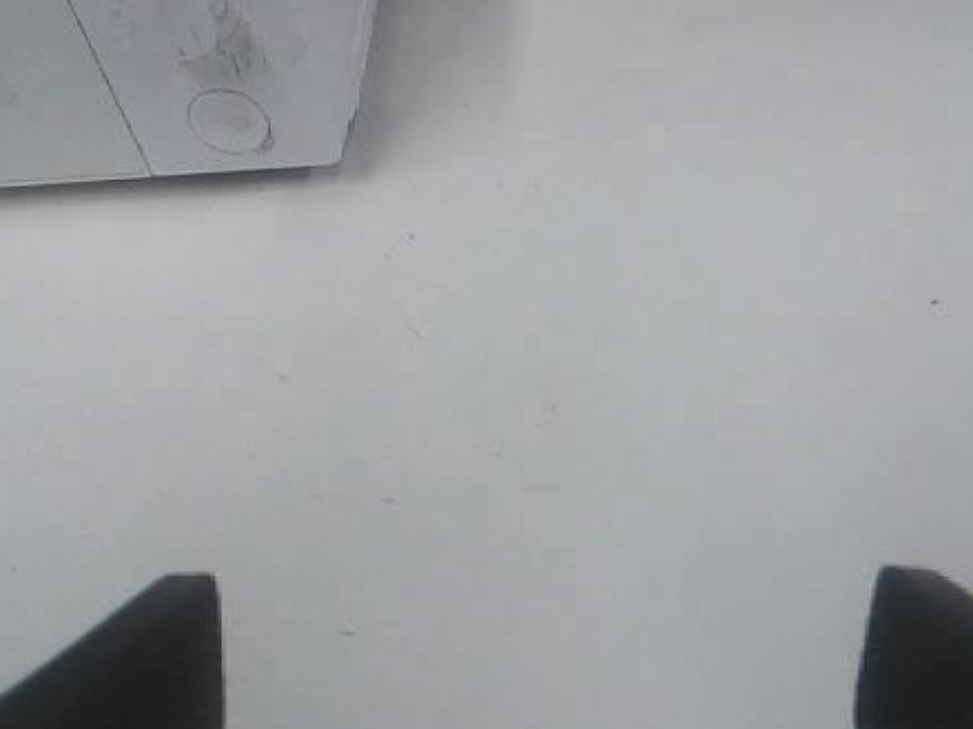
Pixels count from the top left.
For the microwave near x=41, y=27, the stationary target, which direction must the round button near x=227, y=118 be moved horizontally in the image?
Left
do the fingertips overshoot the round button when the gripper goes 70cm forward?
Yes
gripper needs to close in on the microwave near x=41, y=27 — up or down in the frame?
Up
